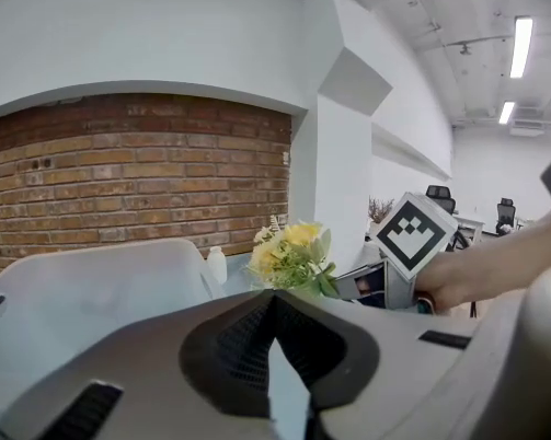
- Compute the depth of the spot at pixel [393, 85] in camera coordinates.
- That's 56.7 cm.
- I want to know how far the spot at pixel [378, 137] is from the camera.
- I'd say 105.1 cm.
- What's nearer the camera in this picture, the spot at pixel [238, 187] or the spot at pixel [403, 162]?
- The spot at pixel [238, 187] is closer.
